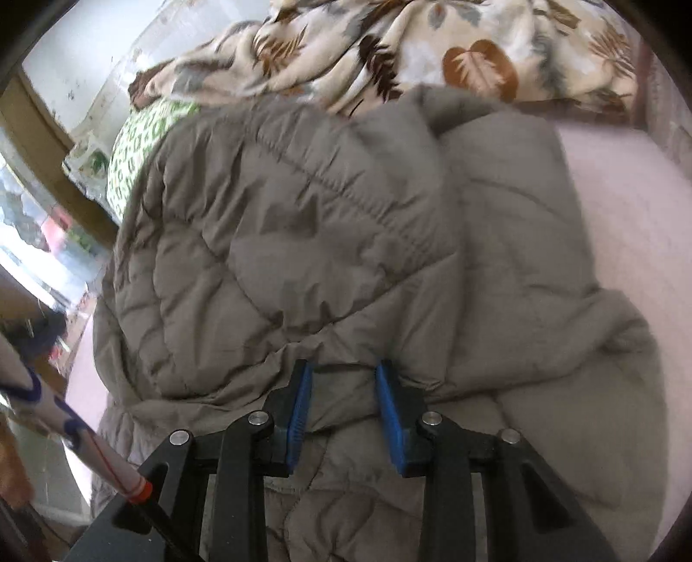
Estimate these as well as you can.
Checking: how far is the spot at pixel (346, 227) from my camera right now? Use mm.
120 mm
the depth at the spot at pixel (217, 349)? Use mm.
127 mm
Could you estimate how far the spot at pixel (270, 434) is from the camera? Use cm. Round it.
7 cm
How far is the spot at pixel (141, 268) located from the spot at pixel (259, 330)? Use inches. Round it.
4 in
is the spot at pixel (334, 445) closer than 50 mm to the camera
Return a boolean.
false
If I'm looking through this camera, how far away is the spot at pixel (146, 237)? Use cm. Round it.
15 cm
